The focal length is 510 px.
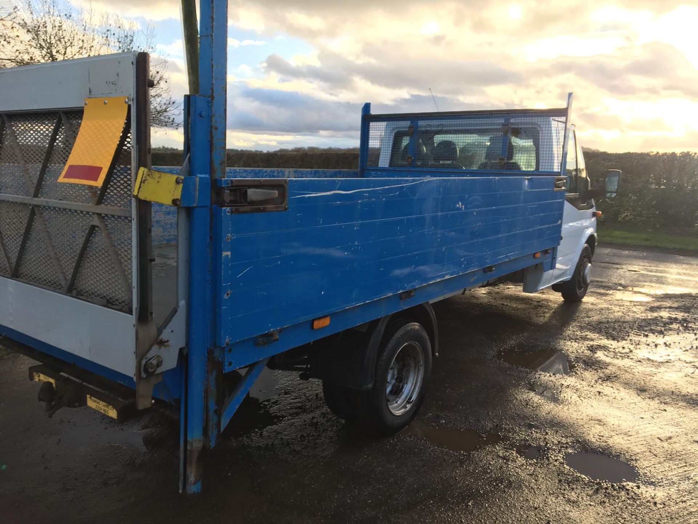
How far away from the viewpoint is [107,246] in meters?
2.35

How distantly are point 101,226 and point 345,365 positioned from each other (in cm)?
165

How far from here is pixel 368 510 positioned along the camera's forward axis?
9.42ft

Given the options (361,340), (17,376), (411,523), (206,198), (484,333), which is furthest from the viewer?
(484,333)

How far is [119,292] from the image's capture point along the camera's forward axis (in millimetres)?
2342

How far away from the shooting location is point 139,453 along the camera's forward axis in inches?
132

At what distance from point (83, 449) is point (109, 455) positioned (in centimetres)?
20

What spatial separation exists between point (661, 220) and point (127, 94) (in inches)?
698

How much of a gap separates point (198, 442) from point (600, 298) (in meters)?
7.29

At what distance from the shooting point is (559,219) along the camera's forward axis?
582cm

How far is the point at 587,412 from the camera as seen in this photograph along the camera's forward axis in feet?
13.6

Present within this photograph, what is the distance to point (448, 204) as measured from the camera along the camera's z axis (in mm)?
3621

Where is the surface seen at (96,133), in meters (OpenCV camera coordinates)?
(-1.12, -0.57, 2.26)

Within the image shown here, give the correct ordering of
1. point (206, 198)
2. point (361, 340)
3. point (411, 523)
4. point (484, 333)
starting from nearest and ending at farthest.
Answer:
point (206, 198) → point (411, 523) → point (361, 340) → point (484, 333)

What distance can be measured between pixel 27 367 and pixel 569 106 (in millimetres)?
6010

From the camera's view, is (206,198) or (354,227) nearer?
(206,198)

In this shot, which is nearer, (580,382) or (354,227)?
(354,227)

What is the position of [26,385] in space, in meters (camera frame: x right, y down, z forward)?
(-2.66, 1.02, 4.22)

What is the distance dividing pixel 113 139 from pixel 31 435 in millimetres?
2429

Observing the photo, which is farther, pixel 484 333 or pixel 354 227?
pixel 484 333

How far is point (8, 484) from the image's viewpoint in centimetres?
297

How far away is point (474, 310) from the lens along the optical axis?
7156 millimetres

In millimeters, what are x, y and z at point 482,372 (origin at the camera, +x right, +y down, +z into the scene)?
(1281, 1061, 4918)
